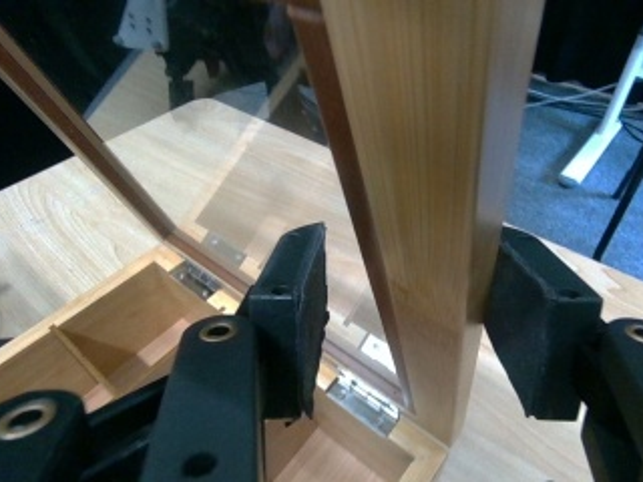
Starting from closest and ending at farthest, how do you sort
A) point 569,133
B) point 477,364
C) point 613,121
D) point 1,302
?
point 477,364 < point 1,302 < point 613,121 < point 569,133

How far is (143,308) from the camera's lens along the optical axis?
31.2cm

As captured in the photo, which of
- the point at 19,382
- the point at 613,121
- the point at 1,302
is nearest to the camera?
the point at 19,382

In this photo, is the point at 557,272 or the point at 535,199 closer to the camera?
the point at 557,272

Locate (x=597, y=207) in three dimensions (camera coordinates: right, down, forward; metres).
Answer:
(0.835, -0.100, 1.244)

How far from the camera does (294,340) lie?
76 mm

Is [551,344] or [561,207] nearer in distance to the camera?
[551,344]

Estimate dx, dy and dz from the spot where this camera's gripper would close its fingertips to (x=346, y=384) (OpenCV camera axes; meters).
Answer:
(-0.006, 0.069, 0.117)

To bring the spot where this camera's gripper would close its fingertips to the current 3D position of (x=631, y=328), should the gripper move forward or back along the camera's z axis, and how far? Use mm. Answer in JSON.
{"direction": "back", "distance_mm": 47}

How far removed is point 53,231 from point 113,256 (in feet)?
0.259

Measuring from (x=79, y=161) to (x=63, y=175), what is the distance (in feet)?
0.087

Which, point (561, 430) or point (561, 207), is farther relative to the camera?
point (561, 207)

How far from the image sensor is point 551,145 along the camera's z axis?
1.486 meters

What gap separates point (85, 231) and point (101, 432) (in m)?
0.426

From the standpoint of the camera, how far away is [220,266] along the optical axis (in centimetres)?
28.3

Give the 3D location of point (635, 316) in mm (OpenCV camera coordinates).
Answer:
(248, 60, 321)

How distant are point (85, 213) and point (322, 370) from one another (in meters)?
0.342

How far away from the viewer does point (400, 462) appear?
21.4 centimetres

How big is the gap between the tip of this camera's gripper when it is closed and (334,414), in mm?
156

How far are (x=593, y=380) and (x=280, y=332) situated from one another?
0.052 m

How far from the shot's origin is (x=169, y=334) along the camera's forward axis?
1.105 ft

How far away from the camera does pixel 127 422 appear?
6.7cm

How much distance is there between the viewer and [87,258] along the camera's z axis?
1.367 ft

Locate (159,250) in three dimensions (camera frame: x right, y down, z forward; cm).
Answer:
(-10.9, 0.6, 30.7)

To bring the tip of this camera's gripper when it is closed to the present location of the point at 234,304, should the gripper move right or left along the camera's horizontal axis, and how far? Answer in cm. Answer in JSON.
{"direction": "left", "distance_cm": 7.1}

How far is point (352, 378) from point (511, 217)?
1.167 meters

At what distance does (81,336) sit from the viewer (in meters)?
0.283
